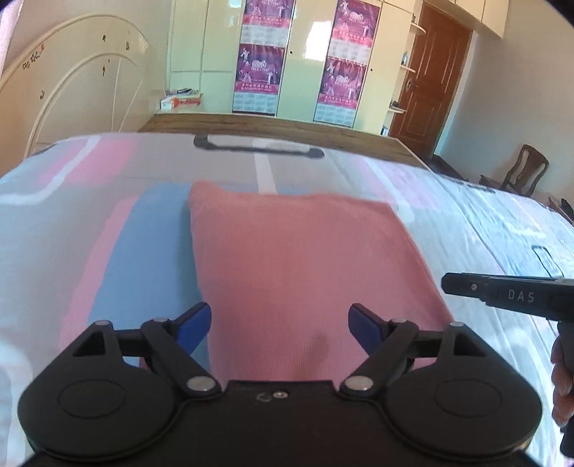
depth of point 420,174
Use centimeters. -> 55.2 centimeters
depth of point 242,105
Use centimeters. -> 216.4 centimeters
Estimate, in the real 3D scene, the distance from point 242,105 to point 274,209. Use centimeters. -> 226.2 centimeters
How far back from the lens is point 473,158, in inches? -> 101.0 inches
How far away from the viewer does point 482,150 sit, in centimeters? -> 239.7 centimeters
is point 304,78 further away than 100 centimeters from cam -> yes
